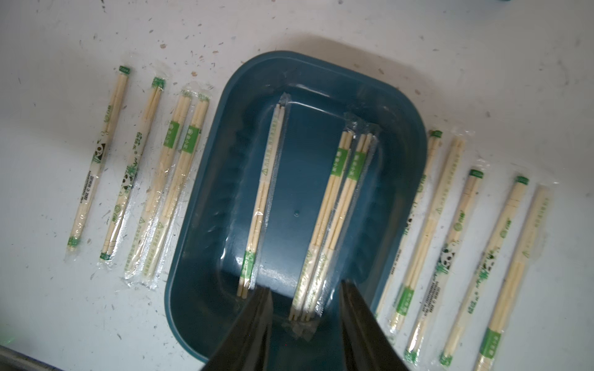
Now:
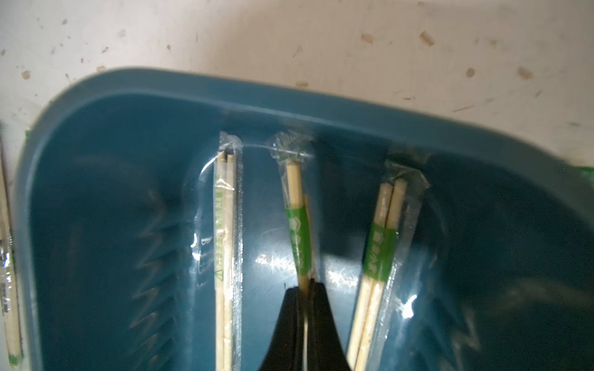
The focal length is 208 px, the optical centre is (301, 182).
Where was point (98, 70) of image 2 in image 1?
[217, 52]
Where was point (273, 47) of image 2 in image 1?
hidden
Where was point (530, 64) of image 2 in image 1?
[420, 89]
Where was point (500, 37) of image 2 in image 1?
[409, 76]
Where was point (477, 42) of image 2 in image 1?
[400, 76]
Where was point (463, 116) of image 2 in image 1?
hidden
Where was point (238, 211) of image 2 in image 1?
[283, 136]
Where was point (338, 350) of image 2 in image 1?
on the gripper
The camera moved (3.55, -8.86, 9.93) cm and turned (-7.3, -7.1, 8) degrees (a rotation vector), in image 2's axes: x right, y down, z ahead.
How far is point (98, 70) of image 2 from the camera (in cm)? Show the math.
Match in image 1: (217, 52)
Lens distortion: small, but non-square pixels can throw off triangulation
Depth ≈ 12.3 cm
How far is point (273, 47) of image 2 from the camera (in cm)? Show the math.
Match in image 1: hidden, so can't triangulate
Depth ≈ 10.6 cm
